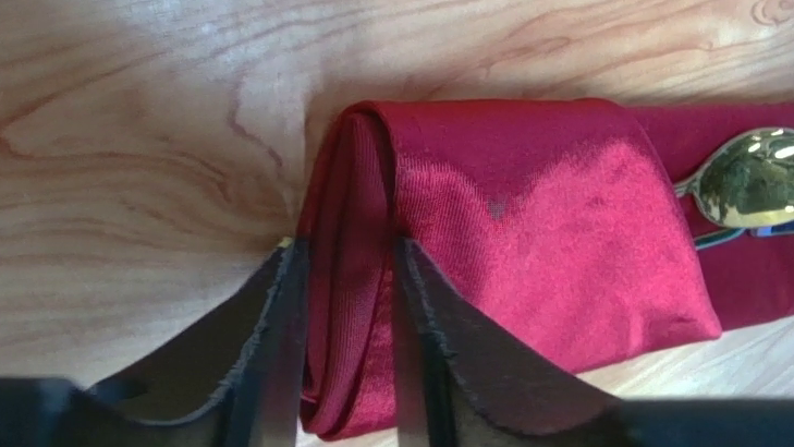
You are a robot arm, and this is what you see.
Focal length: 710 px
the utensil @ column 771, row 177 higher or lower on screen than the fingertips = Higher
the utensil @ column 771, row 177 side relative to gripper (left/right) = Right
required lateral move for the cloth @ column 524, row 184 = Right
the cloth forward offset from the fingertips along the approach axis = 17 millimetres
